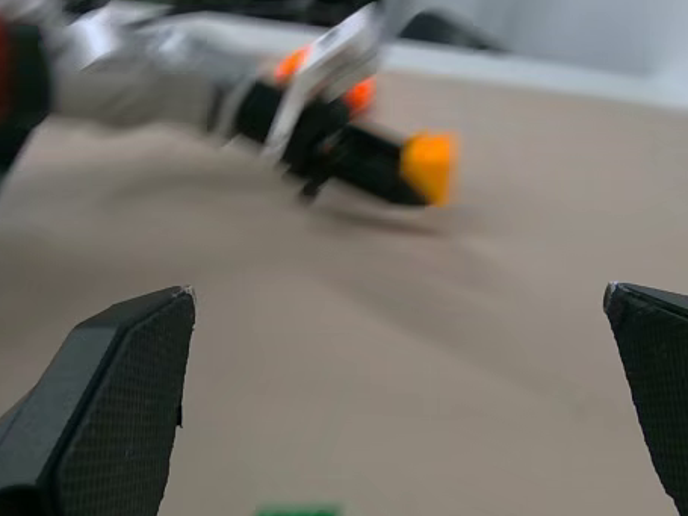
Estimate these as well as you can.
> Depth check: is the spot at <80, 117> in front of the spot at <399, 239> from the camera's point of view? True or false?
True.
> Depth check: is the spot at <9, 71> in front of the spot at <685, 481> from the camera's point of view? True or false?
False.
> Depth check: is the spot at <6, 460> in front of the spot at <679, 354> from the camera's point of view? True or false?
True.
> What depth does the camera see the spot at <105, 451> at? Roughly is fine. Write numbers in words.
Sixty-six millimetres.
